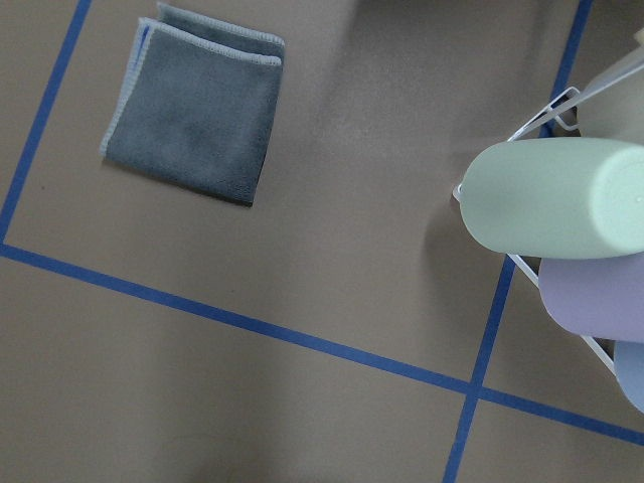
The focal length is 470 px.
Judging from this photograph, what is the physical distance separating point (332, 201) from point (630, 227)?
0.210 m

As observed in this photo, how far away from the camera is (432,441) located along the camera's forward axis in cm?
37.0

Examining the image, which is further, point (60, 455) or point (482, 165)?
point (60, 455)

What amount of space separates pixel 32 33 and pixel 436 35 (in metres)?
0.332

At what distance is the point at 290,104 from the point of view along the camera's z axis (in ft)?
1.251

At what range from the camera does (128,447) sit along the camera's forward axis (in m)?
0.362

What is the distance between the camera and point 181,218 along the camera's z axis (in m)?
0.373

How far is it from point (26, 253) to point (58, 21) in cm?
19.1

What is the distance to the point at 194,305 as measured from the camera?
0.370 meters

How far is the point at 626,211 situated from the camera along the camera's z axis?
223 millimetres

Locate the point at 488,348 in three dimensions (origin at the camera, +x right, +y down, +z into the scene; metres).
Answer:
(0.133, 0.088, 0.375)

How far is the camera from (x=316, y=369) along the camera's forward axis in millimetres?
370

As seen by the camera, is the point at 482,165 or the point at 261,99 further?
the point at 261,99

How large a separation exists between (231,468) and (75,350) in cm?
15.3

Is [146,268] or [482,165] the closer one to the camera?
[482,165]

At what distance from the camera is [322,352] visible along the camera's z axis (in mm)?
371

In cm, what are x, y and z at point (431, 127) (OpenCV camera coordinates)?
(8.9, -9.3, 38.4)

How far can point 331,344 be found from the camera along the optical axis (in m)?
0.372

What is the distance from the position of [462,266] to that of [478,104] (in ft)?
0.443

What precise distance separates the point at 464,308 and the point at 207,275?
0.683 ft

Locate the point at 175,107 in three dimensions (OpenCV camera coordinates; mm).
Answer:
(-118, -106, 371)
